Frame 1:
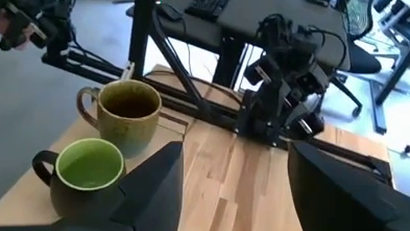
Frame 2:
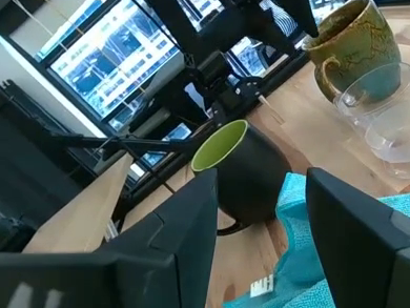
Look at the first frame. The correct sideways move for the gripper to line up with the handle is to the left.
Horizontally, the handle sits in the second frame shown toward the right.
